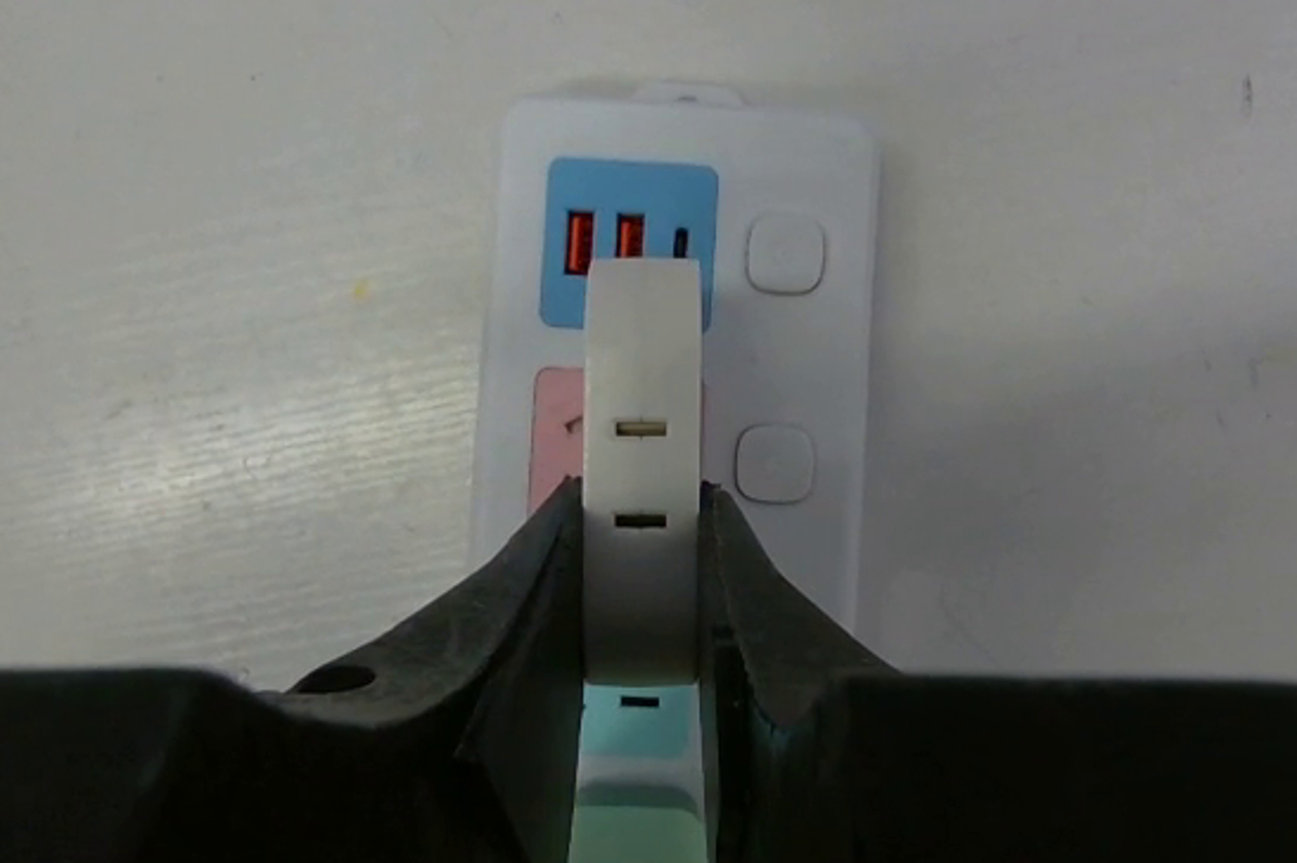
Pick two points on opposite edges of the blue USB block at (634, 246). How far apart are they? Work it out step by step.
True size ≈ 3.5 cm
Edge pixels: (543, 241), (711, 251)
Apparent size = √((711 − 543)² + (251 − 241)²) = 168 px
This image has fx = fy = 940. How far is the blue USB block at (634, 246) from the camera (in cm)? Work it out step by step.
Depth = focal length × true size ÷ apparent size = 940 × 3.5 ÷ 168 = 19.6 cm
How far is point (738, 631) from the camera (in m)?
0.090
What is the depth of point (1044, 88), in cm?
21.7
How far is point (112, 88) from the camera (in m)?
0.212
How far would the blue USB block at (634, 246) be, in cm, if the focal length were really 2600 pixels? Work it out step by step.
Depth = focal length × true size ÷ apparent size = 2600 × 3.5 ÷ 168 = 54.2 cm
